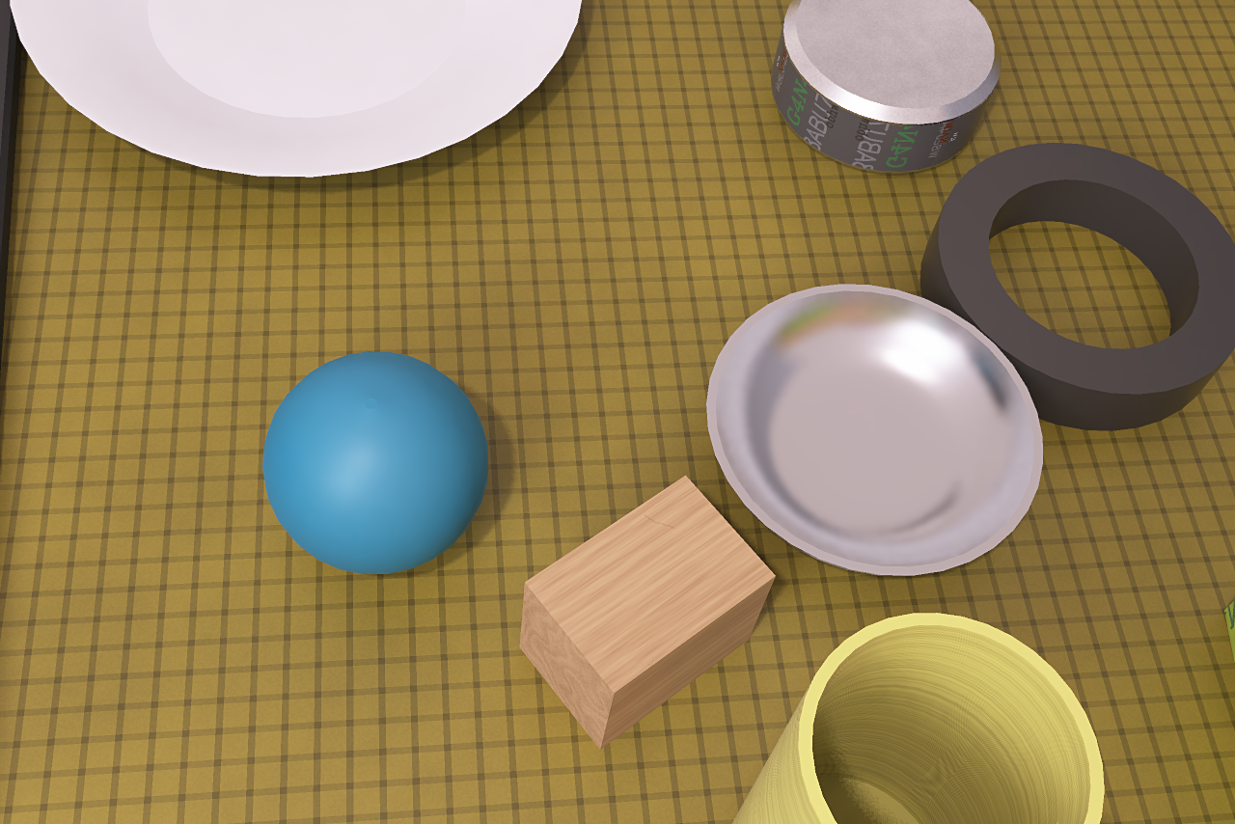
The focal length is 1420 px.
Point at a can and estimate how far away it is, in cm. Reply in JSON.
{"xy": [885, 79], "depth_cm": 52.9}
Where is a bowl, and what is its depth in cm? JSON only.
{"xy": [874, 429], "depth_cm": 48.3}
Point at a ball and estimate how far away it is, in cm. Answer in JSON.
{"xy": [375, 462], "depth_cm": 39.3}
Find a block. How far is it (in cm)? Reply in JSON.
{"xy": [643, 610], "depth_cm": 39.4}
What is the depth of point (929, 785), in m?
0.394
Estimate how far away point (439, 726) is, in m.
0.419
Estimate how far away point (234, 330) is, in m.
0.486
